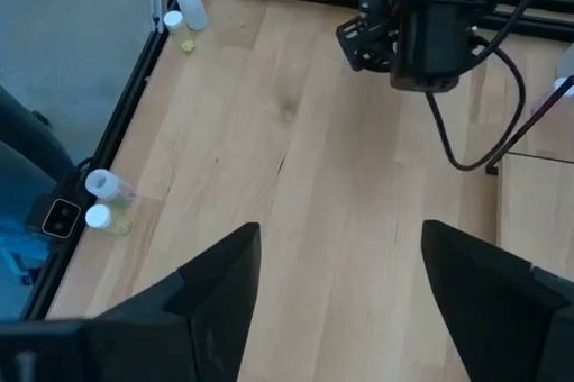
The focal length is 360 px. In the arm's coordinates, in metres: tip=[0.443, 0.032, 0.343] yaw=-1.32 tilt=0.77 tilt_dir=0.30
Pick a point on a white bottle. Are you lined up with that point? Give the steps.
White bottle: pixel (106, 185)
Spot straight below the gripper: (330, 310)
Offset right in the image ≈ -0.269 m
Offset up in the image ≈ 0.137 m
Image right, in the arm's axes = (cos(yaw), sin(yaw)) = (cos(-1.32), sin(-1.32)) = (0.248, -0.969)
Image up, in the arm's axes = (-sin(yaw), cos(yaw)) = (0.969, 0.248)
Move = offset right * image right + offset up * image up = -0.269 * (0.248, -0.969) + 0.137 * (0.969, 0.248) = (0.066, 0.295) m
New position = tip + move = (0.443, 0.032) + (0.066, 0.295) = (0.509, 0.327) m
Distance to move = sqrt(0.066^2 + 0.295^2) = 0.302 m
Lined up (within 0.02 m)? 0.302 >= 0.02, so no
